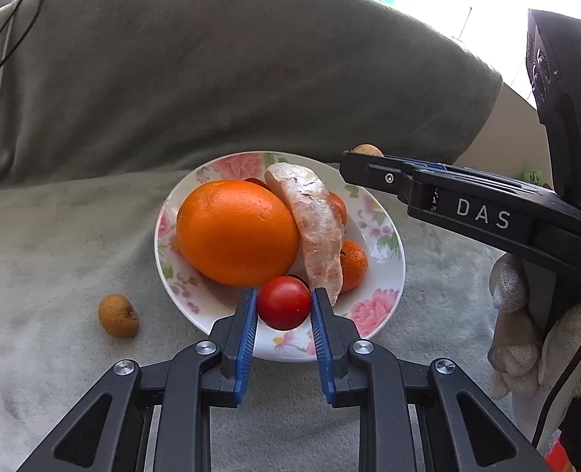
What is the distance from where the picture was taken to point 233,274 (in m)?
0.151

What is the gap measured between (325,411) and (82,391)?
0.150 meters

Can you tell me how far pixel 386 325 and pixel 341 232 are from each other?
8.5 centimetres

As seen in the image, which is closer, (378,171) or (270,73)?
(378,171)

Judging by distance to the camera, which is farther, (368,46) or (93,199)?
(368,46)

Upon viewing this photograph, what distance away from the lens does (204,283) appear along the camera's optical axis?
0.161 metres

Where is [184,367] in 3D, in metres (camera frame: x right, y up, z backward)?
(-0.030, -0.038, -0.068)

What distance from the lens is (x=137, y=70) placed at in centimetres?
17.6

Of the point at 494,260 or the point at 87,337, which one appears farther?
the point at 494,260

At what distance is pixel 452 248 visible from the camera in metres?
0.261

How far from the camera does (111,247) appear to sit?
17.3 cm

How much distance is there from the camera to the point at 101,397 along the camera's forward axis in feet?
0.167

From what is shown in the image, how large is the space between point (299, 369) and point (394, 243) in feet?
0.386

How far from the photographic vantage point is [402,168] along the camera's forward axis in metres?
0.120

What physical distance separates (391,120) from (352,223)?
0.161 metres

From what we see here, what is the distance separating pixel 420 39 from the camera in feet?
0.695

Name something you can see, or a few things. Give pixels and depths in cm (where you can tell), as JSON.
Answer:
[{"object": "peeled pomelo segment", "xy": [312, 220], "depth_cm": 15.8}, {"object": "red cherry tomato", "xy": [283, 302], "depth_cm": 11.0}, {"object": "floral plate", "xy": [383, 286], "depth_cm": 18.1}, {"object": "grey blanket", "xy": [46, 241]}]

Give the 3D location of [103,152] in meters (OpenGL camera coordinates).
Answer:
(-0.191, 0.084, -0.220)
